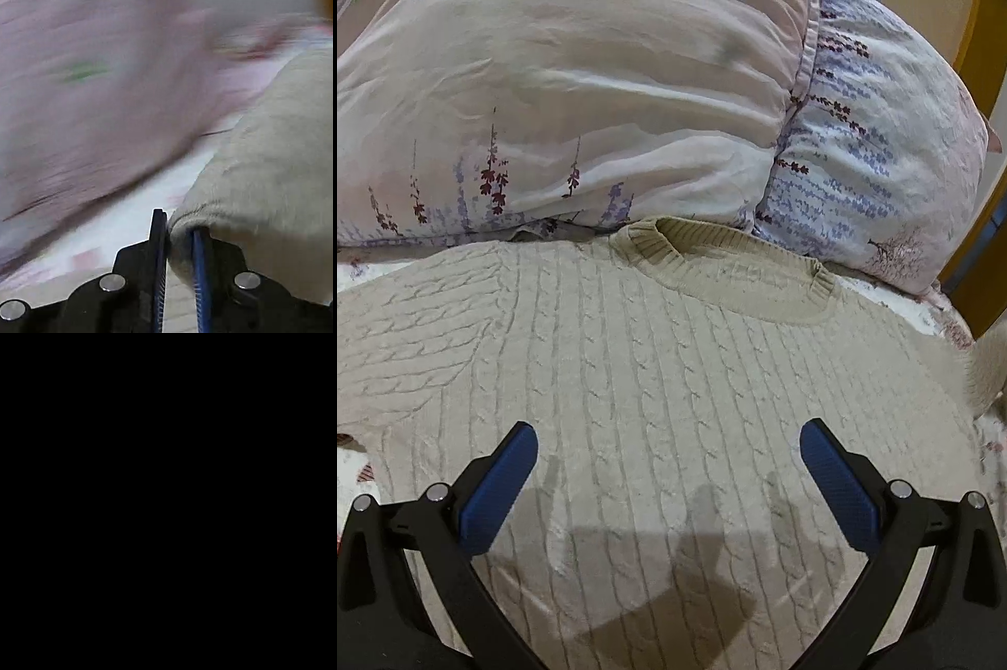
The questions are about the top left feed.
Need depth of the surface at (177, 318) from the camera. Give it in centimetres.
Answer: 20.6cm
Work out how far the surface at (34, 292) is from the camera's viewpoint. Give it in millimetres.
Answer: 291mm
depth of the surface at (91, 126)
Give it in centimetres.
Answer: 30.4cm
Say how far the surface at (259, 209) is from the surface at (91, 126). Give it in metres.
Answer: 0.225m
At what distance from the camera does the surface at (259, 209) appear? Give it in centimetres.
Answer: 11.2cm
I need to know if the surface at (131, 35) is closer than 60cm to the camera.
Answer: Yes
